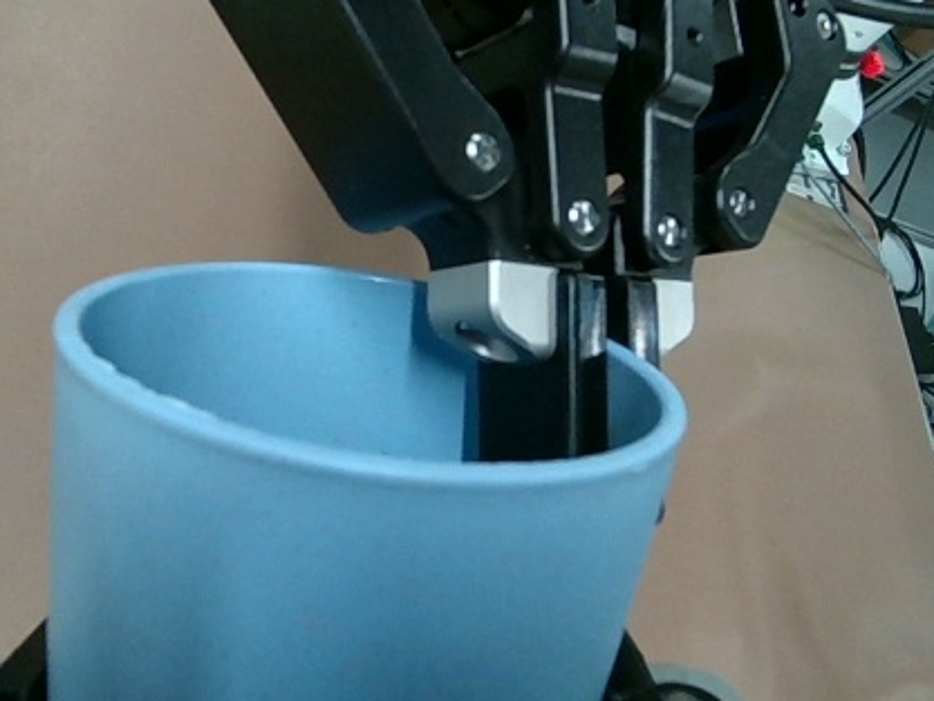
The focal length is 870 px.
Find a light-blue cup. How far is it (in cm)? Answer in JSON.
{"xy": [307, 603], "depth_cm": 7.1}
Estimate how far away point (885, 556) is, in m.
0.732
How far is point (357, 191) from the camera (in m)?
0.117
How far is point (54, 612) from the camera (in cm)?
9.2
